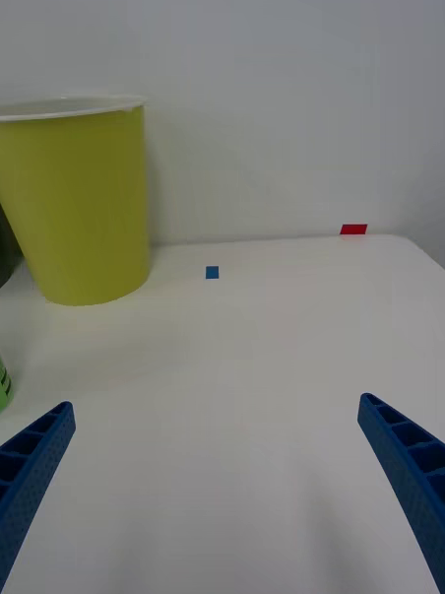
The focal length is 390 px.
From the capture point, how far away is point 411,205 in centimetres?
64.6

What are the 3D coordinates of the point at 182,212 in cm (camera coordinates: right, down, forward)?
(-6.5, -13.7, 62.7)

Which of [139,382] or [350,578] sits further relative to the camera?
[139,382]

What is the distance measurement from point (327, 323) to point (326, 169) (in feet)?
0.900

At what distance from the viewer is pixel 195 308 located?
0.488m

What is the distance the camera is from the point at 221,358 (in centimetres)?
40.8

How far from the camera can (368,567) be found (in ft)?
0.776

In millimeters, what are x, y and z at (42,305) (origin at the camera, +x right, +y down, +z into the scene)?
(-237, 12, 504)

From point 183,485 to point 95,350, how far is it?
0.193 m

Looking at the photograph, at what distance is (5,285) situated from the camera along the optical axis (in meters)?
0.555

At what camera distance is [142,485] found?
0.286 meters

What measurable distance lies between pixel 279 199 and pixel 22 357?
43.6 centimetres

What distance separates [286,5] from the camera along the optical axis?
1.582 feet

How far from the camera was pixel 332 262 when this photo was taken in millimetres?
590

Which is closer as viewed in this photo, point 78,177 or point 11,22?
point 78,177

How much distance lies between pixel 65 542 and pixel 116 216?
1.076ft

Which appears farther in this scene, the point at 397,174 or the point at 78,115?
the point at 397,174

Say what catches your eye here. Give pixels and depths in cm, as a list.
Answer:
- light green bin (81, 208): 42.4 cm
